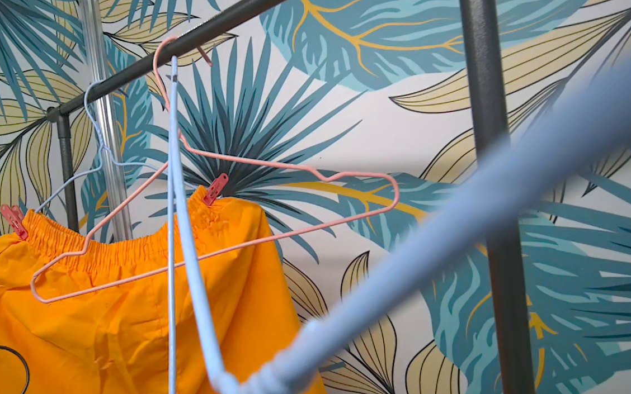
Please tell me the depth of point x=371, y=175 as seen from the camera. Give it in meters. 0.674 m from the camera.
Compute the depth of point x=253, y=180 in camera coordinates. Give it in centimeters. That's 74.5 cm.
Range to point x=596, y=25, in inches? I'd say 22.6 in.
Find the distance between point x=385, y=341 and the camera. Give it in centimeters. I'd estimate 68.6 cm.
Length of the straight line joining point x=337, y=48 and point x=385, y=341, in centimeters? ~47.3 cm
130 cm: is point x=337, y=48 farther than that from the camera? nope
